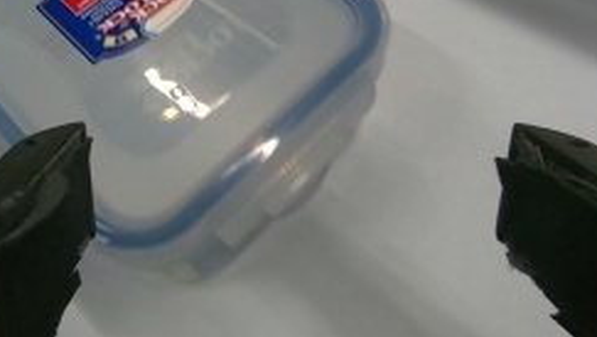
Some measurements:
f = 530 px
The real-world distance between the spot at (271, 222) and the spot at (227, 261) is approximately 0.02 m.
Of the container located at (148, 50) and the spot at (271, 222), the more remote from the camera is the spot at (271, 222).
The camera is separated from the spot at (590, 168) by 0.08 m.
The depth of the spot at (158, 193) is 0.11 m.
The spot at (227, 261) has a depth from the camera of 0.16 m.
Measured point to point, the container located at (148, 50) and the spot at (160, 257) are 0.05 m apart.
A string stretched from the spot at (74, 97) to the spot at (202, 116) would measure 0.03 m.
